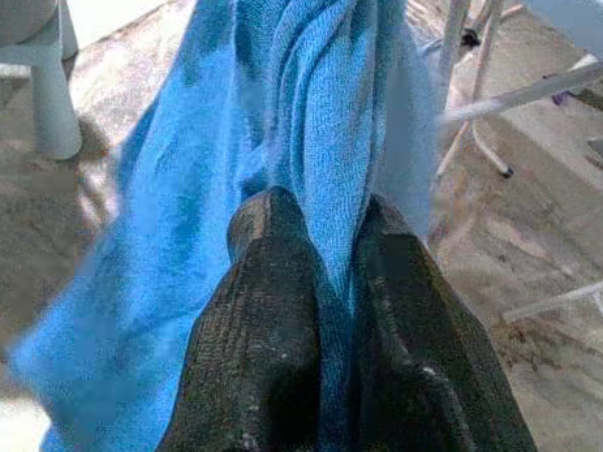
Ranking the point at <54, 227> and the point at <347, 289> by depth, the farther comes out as the point at <54, 227>.
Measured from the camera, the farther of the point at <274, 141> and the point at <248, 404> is the point at <274, 141>.
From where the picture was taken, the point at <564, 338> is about 1.255 m away.
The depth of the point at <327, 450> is 0.071 m.
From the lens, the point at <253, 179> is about 0.104 m away.
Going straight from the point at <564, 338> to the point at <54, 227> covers 1.133 m.
